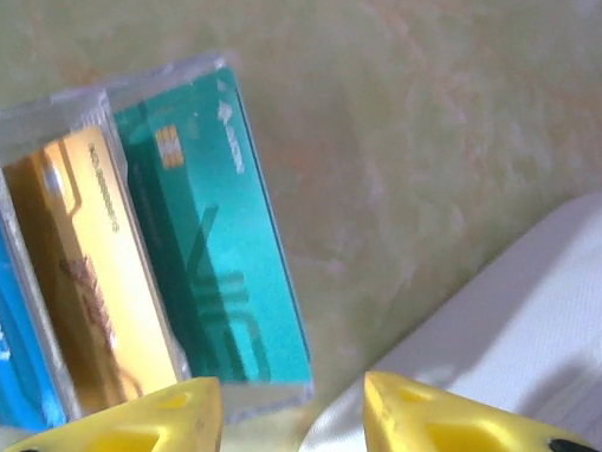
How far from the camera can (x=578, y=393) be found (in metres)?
0.140

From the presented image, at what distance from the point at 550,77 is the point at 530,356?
14.2 centimetres

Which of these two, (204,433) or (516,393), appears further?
(516,393)

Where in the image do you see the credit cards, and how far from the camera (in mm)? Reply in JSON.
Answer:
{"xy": [215, 239], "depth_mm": 129}

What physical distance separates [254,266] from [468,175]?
0.133 metres

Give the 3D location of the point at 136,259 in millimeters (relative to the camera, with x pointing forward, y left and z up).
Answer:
(126, 46, -9)

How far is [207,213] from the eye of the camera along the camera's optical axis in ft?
0.423

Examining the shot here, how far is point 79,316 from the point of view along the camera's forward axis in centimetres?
14.4

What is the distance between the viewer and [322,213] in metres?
0.200

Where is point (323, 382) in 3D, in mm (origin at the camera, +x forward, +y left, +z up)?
(204, -10, -69)

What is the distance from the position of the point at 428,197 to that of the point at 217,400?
15.2 cm

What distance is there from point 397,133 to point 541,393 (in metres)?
0.116

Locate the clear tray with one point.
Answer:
(81, 97)

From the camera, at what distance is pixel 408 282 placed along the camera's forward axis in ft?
0.699

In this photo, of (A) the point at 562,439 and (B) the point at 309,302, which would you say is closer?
(A) the point at 562,439

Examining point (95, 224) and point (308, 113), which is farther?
point (308, 113)

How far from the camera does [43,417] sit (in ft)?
0.458

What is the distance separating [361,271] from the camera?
20.7 centimetres

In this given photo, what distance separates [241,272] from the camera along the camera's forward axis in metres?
0.129
